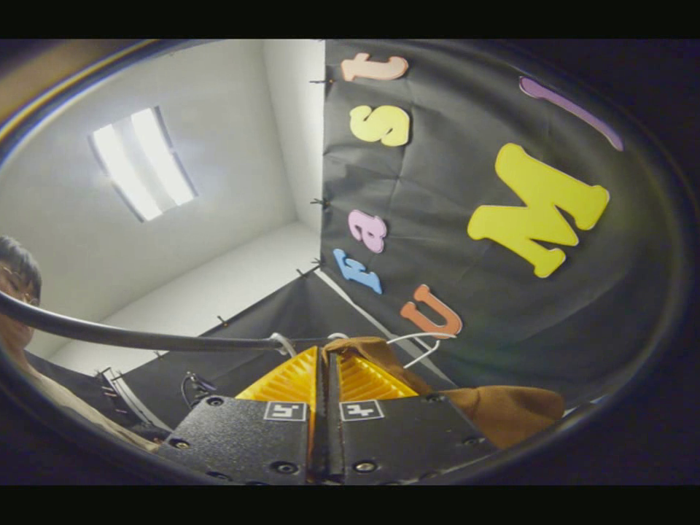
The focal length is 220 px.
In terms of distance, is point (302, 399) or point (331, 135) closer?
point (302, 399)

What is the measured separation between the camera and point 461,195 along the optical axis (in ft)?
1.598

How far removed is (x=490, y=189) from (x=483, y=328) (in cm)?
51.9

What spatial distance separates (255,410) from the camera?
0.055 metres

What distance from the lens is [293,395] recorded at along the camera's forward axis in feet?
0.251

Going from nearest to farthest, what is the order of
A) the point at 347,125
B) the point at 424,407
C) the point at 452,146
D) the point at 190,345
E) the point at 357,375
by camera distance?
the point at 424,407
the point at 357,375
the point at 190,345
the point at 452,146
the point at 347,125

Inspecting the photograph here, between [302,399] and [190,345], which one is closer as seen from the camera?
[302,399]

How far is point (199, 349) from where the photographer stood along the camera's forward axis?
14.0cm

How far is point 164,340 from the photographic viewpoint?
10.7 centimetres

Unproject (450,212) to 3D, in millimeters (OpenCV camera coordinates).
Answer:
(284, -162, 553)

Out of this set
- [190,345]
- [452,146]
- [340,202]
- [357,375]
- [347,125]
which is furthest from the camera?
[340,202]

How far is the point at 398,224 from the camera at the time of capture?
0.753m

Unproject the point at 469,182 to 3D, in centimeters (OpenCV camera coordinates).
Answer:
(30.2, -22.9, 44.3)

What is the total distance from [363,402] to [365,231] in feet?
2.850

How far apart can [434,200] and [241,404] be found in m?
0.642

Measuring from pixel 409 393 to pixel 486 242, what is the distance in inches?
22.42

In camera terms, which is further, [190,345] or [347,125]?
[347,125]

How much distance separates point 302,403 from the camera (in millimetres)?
64

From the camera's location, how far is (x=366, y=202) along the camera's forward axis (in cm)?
80.4

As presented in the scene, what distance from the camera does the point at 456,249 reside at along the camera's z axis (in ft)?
1.993

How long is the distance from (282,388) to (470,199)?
0.578 meters

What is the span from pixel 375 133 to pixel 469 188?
32.2cm

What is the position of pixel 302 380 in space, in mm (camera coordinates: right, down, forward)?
(-21, 64, 90)
